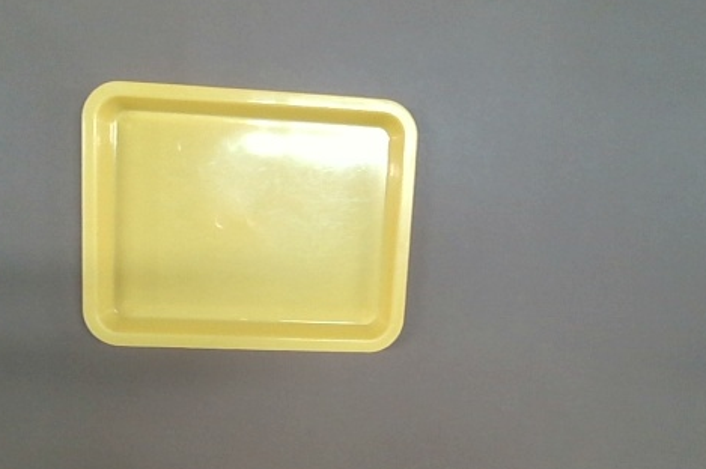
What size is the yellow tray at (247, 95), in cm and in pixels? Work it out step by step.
Real size ≈ 33.4 cm
Edge pixels: (82, 212), (411, 223)
Size in the image = √((411 - 82)² + (223 - 212)²) = 329 px
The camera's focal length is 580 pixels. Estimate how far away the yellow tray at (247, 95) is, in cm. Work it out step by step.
Depth = focal length · real size / size in the image = 580 · 33.4 / 329 = 58.9 cm
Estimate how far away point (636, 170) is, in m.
0.650
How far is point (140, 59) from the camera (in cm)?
58.4
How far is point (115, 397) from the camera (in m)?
0.635
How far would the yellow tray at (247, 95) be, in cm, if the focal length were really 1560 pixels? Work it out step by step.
Depth = focal length · real size / size in the image = 1560 · 33.4 / 329 = 158.4 cm
